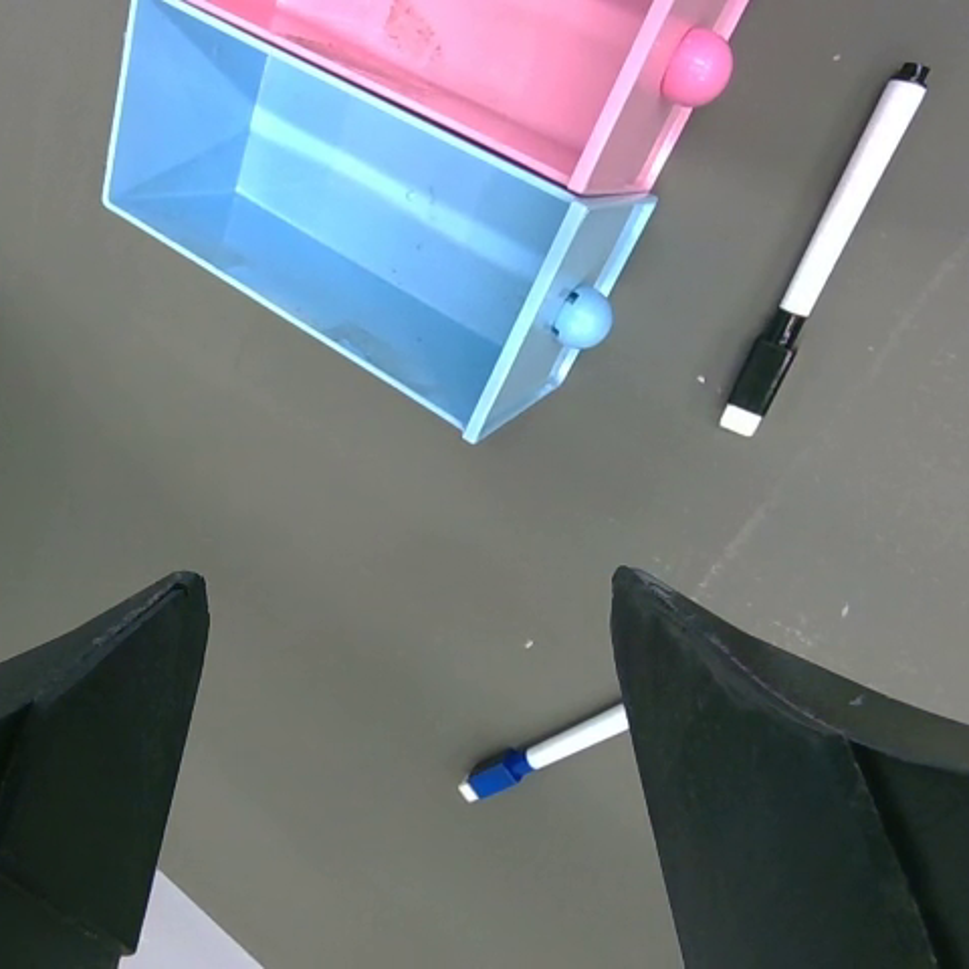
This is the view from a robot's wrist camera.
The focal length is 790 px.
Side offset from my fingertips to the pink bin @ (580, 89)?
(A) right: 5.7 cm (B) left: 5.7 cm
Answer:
(A) right: 5.7 cm
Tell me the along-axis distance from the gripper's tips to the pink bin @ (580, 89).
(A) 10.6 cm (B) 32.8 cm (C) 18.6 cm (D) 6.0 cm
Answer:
(C) 18.6 cm
